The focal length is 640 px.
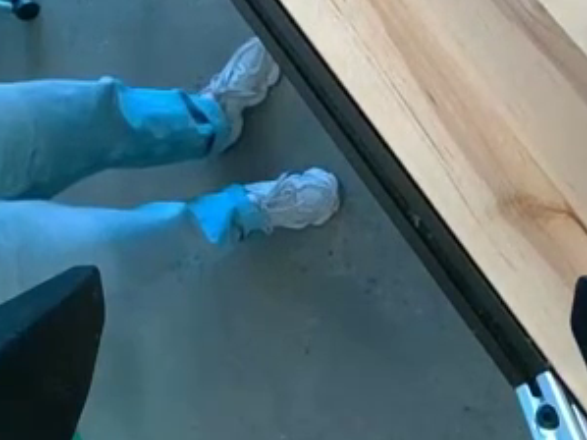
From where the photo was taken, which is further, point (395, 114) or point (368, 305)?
point (368, 305)

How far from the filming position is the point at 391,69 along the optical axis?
0.317 metres

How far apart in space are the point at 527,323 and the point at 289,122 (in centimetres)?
100.2

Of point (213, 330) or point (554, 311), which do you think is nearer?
point (554, 311)

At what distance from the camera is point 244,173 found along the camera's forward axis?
1331 millimetres

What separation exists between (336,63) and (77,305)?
0.259 m

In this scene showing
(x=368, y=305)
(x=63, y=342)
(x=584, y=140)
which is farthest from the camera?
(x=368, y=305)

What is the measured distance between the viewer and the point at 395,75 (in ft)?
1.038

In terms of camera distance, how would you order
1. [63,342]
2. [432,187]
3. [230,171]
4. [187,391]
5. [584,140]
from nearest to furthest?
[63,342] < [584,140] < [432,187] < [230,171] < [187,391]

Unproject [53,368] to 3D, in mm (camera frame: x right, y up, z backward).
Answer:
(-33, -20, -89)

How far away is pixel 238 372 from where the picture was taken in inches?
55.32

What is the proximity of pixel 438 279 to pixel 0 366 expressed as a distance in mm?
267

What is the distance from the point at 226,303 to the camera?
4.585 feet

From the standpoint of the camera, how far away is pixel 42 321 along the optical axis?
0.085 metres

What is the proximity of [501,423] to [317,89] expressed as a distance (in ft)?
3.196

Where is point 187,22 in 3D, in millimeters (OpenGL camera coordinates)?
(-232, 434, -1383)

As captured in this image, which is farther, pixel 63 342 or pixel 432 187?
pixel 432 187

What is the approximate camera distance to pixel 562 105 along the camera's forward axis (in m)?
0.282

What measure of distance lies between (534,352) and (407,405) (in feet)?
3.178

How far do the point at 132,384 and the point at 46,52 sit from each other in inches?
33.88

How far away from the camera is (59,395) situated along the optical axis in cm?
9.2

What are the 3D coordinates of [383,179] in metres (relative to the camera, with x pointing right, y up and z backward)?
(0.046, 0.021, -0.326)

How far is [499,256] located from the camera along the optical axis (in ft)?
0.999
